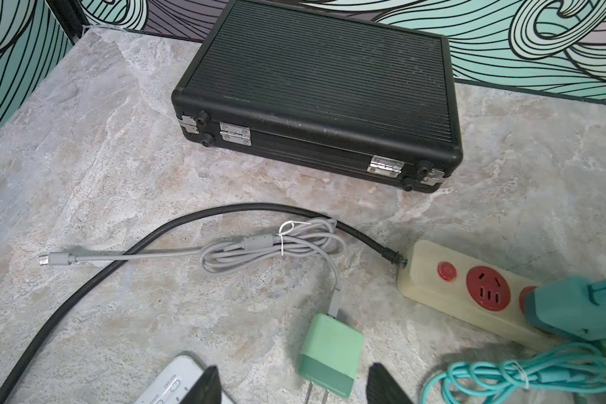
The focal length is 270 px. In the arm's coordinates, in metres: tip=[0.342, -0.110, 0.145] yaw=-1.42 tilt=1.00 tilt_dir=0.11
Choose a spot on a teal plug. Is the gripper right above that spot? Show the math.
Teal plug: pixel (580, 307)
Spot straight below the gripper: (284, 382)
Offset right in the picture ≈ 0.199 m
Offset up in the picture ≈ 0.041 m
Picture right, in the arm's axes = (cos(yaw), sin(yaw)) = (cos(-1.42), sin(-1.42)) = (0.150, -0.989)
Picture up, in the arm's axes = (-sin(yaw), cos(yaw)) = (0.989, 0.150)
Move = offset right × picture right + offset up × picture up = 0.199 × (0.150, -0.989) + 0.041 × (0.989, 0.150) = (0.070, -0.191) m
Target = tip + move = (0.342, -0.110) + (0.070, -0.191) = (0.412, -0.301) m
Distance to move = √(0.070² + (-0.191)²) = 0.203 m
Lined up (within 0.02 m)? 0.203 ≥ 0.02, so no
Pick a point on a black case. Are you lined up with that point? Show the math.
Black case: pixel (314, 87)
Spot straight below the gripper: (284, 382)
Offset right in the picture ≈ 0.026 m
Offset up in the picture ≈ 0.259 m
Picture right, in the arm's axes = (cos(yaw), sin(yaw)) = (cos(-1.42), sin(-1.42)) = (0.150, -0.989)
Picture up, in the arm's axes = (-sin(yaw), cos(yaw)) = (0.989, 0.150)
Move = offset right × picture right + offset up × picture up = 0.026 × (0.150, -0.989) + 0.259 × (0.989, 0.150) = (0.260, 0.013) m
Target = tip + move = (0.342, -0.110) + (0.260, 0.013) = (0.602, -0.097) m
Distance to move = √(0.260² + 0.013²) = 0.260 m
Lined up (within 0.02 m)? 0.260 ≥ 0.02, so no
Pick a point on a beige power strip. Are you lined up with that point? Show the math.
Beige power strip: pixel (426, 275)
Spot straight below the gripper: (284, 382)
Offset right in the picture ≈ 0.124 m
Offset up in the picture ≈ 0.076 m
Picture right, in the arm's axes = (cos(yaw), sin(yaw)) = (cos(-1.42), sin(-1.42)) = (0.150, -0.989)
Picture up, in the arm's axes = (-sin(yaw), cos(yaw)) = (0.989, 0.150)
Move = offset right × picture right + offset up × picture up = 0.124 × (0.150, -0.989) + 0.076 × (0.989, 0.150) = (0.094, -0.111) m
Target = tip + move = (0.342, -0.110) + (0.094, -0.111) = (0.436, -0.221) m
Distance to move = √(0.094² + (-0.111)²) = 0.145 m
Lined up (within 0.02 m)? 0.145 ≥ 0.02, so no
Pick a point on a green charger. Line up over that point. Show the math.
Green charger: pixel (331, 355)
Spot straight below the gripper: (284, 382)
Offset right in the picture ≈ 0.034 m
Offset up in the picture ≈ 0.016 m
Picture right, in the arm's axes = (cos(yaw), sin(yaw)) = (cos(-1.42), sin(-1.42)) = (0.150, -0.989)
Picture up, in the arm's axes = (-sin(yaw), cos(yaw)) = (0.989, 0.150)
Move = offset right × picture right + offset up × picture up = 0.034 × (0.150, -0.989) + 0.016 × (0.989, 0.150) = (0.021, -0.031) m
Target = tip + move = (0.342, -0.110) + (0.021, -0.031) = (0.363, -0.141) m
Distance to move = √(0.021² + (-0.031)²) = 0.037 m
Lined up to begin with (within 0.02 m)? 0.037 ≥ 0.02, so no
